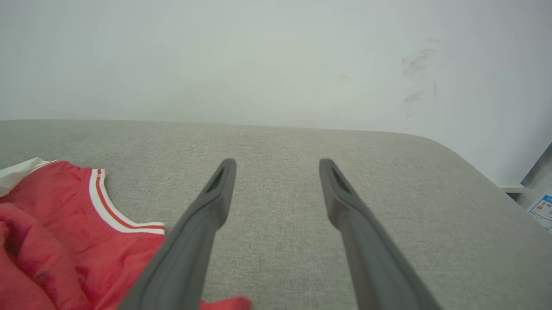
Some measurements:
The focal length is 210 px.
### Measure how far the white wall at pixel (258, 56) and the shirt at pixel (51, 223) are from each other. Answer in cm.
49.9 centimeters.

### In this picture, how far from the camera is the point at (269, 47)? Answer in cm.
52.6 centimeters.

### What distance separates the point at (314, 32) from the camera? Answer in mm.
504 millimeters.

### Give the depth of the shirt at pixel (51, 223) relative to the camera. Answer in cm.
20.0 centimeters.

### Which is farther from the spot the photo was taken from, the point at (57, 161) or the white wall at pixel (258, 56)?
The white wall at pixel (258, 56).

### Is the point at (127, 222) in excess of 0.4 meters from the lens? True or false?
False.

